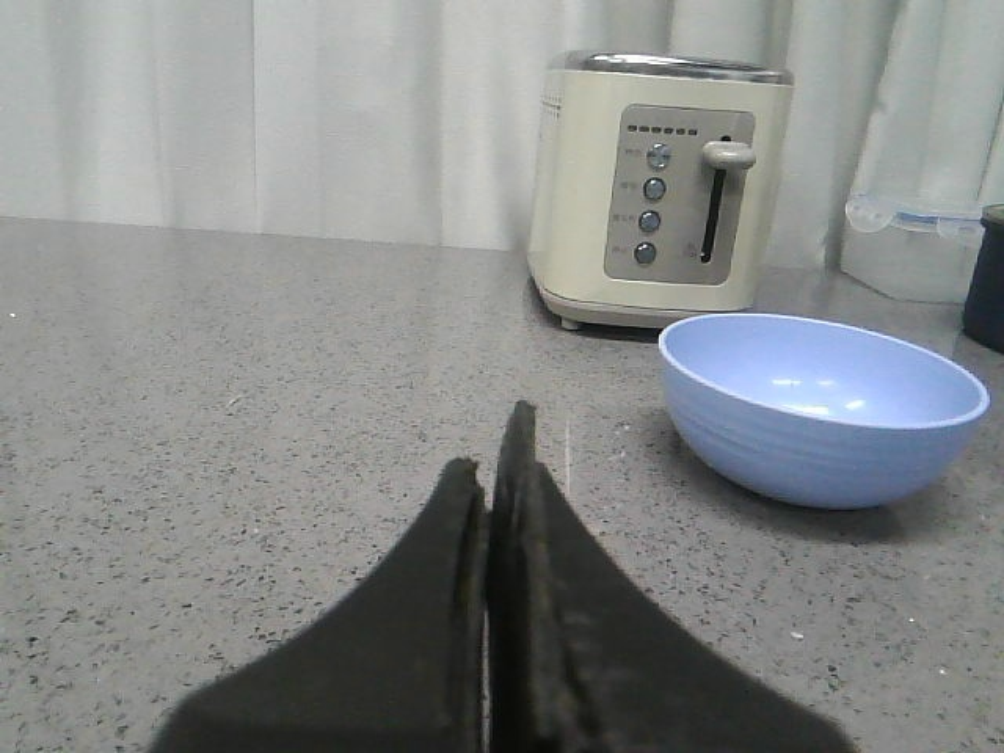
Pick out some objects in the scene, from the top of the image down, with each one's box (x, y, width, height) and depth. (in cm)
cream toaster: [527, 52, 267, 276], 47.8 cm
clear plastic container: [841, 195, 143, 108], 66.4 cm
blue bowl: [659, 314, 331, 194], 29.6 cm

